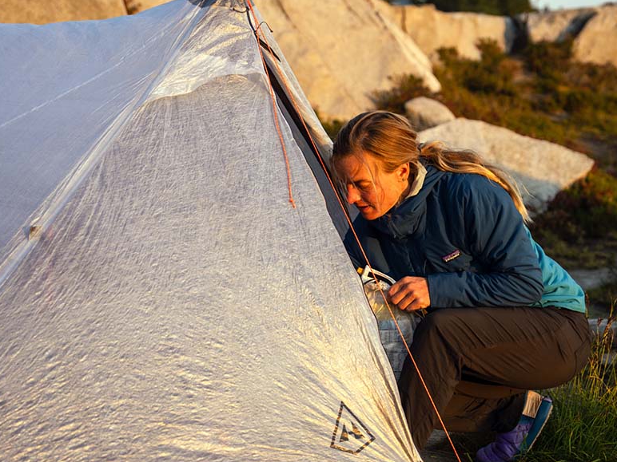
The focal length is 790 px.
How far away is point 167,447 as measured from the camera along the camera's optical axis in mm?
2875

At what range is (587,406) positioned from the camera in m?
3.81

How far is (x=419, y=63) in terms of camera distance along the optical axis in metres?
16.5

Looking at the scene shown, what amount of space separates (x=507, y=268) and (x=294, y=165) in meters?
1.02

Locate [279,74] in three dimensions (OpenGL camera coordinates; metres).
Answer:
(-0.14, 0.75, -3.77)

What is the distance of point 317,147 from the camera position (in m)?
4.06

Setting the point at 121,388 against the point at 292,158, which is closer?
the point at 121,388

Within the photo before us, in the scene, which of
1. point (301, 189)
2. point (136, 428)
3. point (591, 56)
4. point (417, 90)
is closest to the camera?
point (136, 428)

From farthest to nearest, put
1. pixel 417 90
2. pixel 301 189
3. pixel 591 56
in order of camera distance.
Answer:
pixel 591 56 → pixel 417 90 → pixel 301 189

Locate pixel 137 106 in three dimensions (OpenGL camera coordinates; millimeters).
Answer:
(-720, 529, -3401)

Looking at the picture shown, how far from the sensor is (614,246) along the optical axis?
9.40 metres

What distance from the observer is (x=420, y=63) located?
16.6 meters

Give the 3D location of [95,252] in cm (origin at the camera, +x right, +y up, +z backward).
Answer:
(-81, -8, -309)

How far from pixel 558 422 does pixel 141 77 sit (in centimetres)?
253

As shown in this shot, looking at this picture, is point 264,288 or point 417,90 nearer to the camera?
point 264,288

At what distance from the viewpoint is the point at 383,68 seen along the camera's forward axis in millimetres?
15379

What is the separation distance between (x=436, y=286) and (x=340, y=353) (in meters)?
0.49

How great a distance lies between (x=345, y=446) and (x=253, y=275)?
0.77m

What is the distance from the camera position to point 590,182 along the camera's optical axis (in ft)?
36.4

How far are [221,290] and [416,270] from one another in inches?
37.2

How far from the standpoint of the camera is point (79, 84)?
3746 mm

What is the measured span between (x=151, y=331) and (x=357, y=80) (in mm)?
12650
